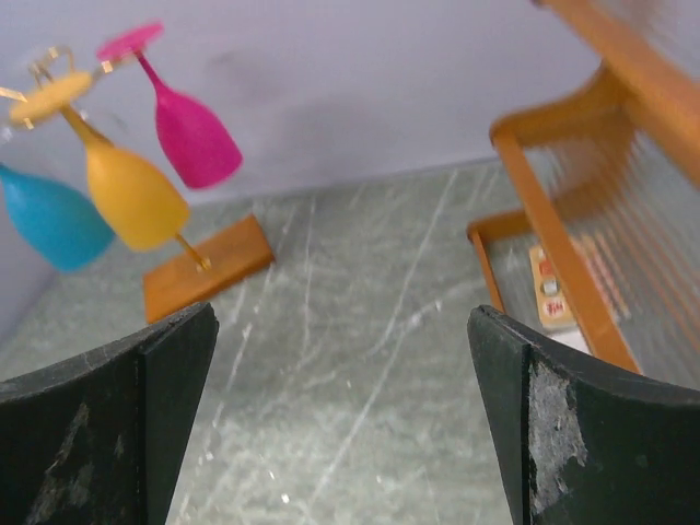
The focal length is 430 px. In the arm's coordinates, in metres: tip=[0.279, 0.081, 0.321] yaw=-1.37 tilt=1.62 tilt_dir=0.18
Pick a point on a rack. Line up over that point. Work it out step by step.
Rack: at (602, 161)
Where the gripper would land: (469, 512)
Gap right in the image ≈ 0.195 m
Gap up in the image ≈ 0.275 m
Image right, in the arm's axes = (cos(yaw), sin(yaw)) = (cos(-1.37), sin(-1.37)) = (0.199, -0.980)
Image up, in the arm's axes = (-sin(yaw), cos(yaw)) = (0.980, 0.199)
Move = gap right × image right + gap up × image up = 0.195 × (0.199, -0.980) + 0.275 × (0.980, 0.199) = (0.308, -0.136) m
Goal = tip + move = (0.279, 0.081) + (0.308, -0.136) = (0.587, -0.055) m
Length of the move = √(0.308² + (-0.136)²) = 0.337 m
Lined up before moving (within 0.02 m)? 0.337 ≥ 0.02, so no
